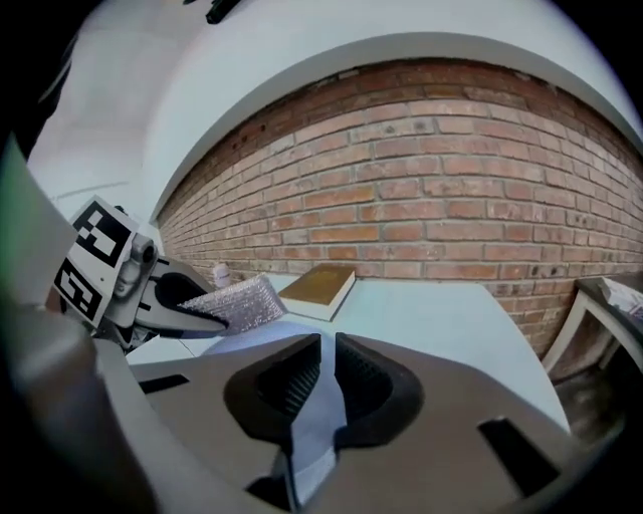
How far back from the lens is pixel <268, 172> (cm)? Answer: 54.6 cm
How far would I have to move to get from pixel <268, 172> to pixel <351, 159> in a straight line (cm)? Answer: 33.6 cm
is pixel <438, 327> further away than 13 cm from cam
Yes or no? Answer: yes
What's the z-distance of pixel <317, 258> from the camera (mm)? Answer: 552 mm
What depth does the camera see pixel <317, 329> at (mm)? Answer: 294 mm
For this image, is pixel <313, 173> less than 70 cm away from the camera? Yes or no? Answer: yes
